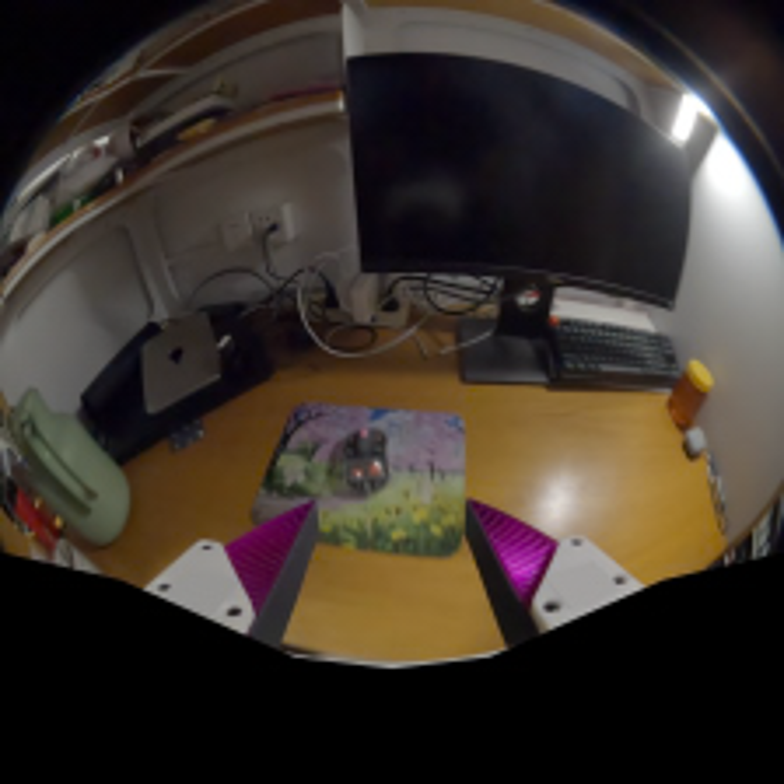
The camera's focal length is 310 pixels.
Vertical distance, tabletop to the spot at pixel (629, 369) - 50 millimeters.
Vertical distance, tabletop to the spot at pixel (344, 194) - 257 millimeters.
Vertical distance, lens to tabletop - 354 millimeters.
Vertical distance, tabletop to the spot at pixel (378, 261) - 197 millimeters.
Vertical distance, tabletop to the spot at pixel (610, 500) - 0 millimeters.
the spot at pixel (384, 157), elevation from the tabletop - 342 millimeters.
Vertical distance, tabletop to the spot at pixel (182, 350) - 60 millimeters.
